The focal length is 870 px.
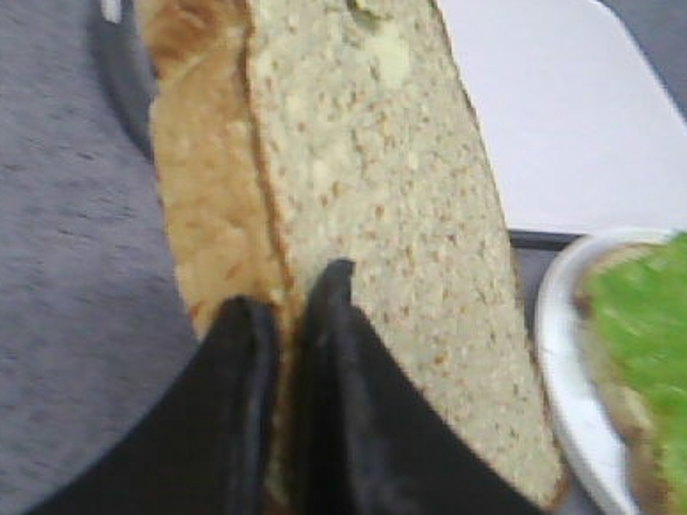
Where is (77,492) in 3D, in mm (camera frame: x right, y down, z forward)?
(-22, 19, 73)

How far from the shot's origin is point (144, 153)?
38.0 centimetres

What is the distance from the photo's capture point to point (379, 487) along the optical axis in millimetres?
78

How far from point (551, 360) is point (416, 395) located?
0.29 metres

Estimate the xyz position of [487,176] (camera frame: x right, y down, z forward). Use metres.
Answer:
(0.033, -0.019, 0.202)

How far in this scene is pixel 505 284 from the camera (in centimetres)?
19.7

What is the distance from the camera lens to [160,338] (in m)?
0.33

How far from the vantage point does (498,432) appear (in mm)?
181

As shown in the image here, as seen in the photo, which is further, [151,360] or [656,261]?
[656,261]

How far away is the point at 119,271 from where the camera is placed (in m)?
0.34

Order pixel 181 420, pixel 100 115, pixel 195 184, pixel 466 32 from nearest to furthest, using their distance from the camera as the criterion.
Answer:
1. pixel 181 420
2. pixel 195 184
3. pixel 100 115
4. pixel 466 32

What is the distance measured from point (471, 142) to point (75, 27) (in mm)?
286

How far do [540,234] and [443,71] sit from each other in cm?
25.0

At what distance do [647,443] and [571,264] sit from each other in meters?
0.09

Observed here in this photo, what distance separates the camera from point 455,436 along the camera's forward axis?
9.1 centimetres

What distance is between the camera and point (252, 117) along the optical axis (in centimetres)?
12.3

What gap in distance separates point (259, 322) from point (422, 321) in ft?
0.17

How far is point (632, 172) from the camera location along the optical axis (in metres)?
0.49

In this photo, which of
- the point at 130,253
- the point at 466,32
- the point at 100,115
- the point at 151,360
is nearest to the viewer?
the point at 151,360

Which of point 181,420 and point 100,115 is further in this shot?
point 100,115

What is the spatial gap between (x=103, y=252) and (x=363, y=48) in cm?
21.2

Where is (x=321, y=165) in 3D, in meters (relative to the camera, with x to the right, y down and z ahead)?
(-0.003, -0.015, 0.137)
